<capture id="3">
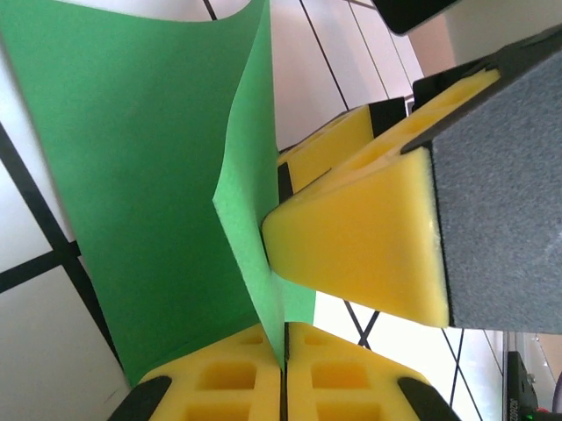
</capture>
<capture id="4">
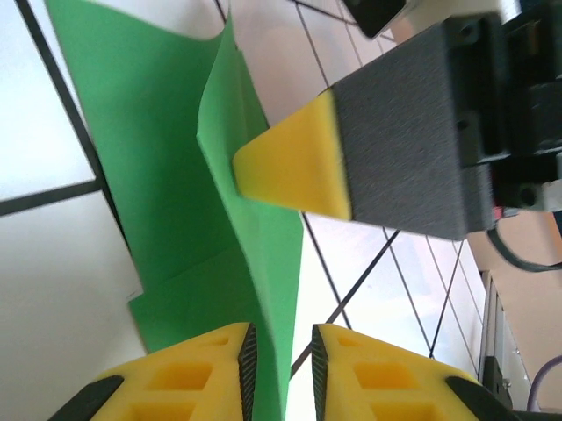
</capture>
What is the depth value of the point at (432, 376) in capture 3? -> 224 millimeters
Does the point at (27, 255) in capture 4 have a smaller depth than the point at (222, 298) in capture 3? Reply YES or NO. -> YES
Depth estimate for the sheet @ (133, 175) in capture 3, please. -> 103 millimeters
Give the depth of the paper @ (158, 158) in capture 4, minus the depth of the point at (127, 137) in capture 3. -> 23 millimeters
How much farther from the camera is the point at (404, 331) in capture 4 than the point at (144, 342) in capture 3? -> 164 millimeters
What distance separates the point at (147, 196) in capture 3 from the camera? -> 105 millimeters
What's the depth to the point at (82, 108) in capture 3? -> 96 millimeters
